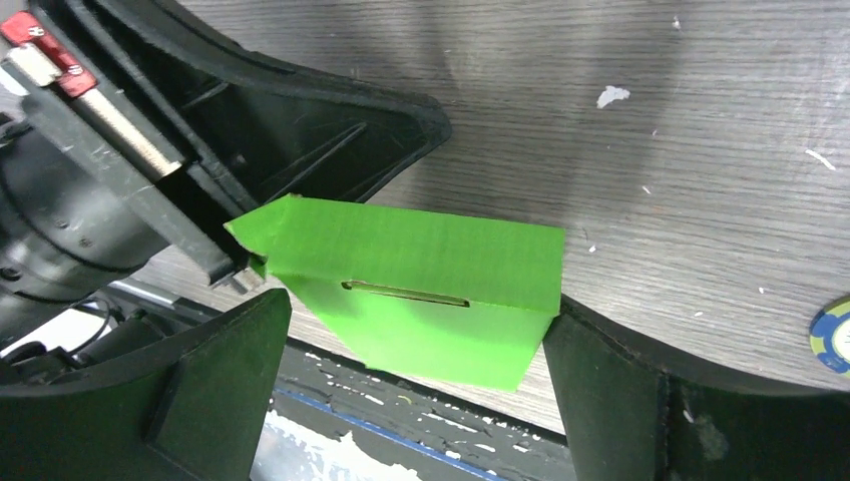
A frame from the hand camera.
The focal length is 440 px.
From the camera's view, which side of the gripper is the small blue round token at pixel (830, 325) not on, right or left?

left

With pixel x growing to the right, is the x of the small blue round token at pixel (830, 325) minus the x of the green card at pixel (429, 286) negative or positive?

positive

